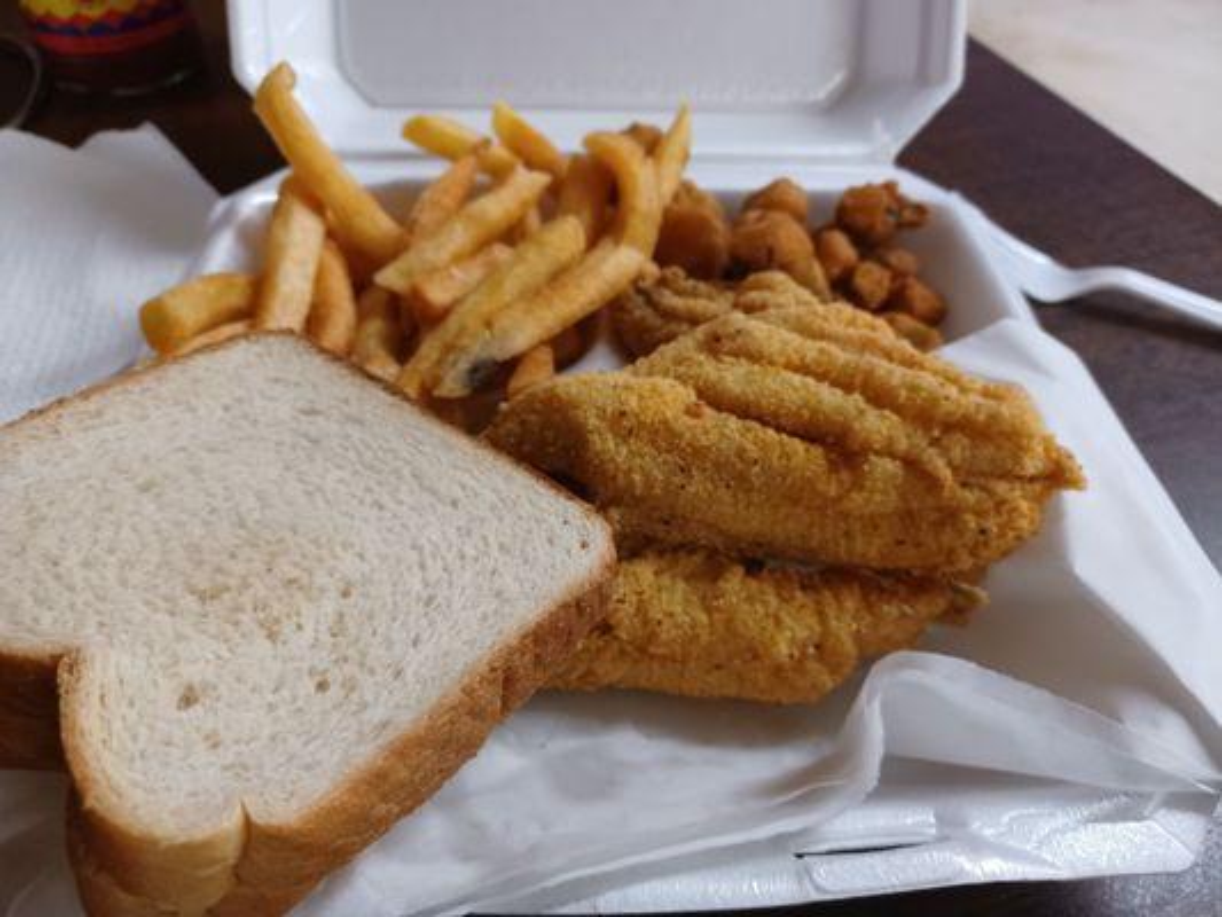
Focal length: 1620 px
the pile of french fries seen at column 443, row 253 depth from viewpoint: 0.439 m
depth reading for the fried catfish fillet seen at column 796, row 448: 0.354 m
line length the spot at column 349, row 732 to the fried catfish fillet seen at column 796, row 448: 0.113 m
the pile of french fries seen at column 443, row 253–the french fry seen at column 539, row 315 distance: 0.037 m
